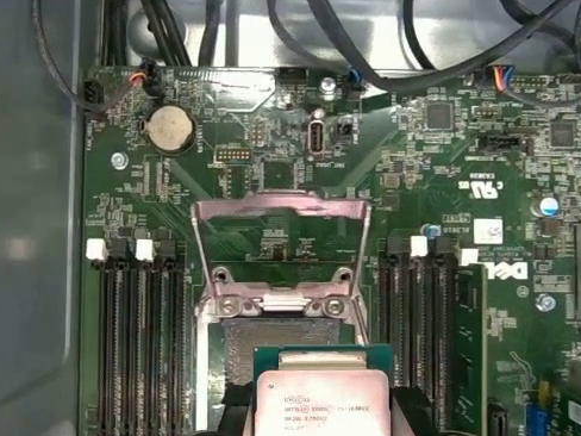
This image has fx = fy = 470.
how much farther is pixel (424, 76) compared to pixel (32, 355) 3.2 centimetres.
What's farther from the viewpoint: pixel (347, 56) or the green motherboard near (488, 172)? The green motherboard near (488, 172).
Which is at less depth: pixel (476, 377) or pixel (380, 369)? Pixel (380, 369).
Pixel (263, 103) — depth? 21.9 centimetres.
Please give distance of the green motherboard near (488, 172) from pixel (380, 369). 11.8 centimetres.
Camera distance of pixel (150, 12)? 23.0 centimetres.
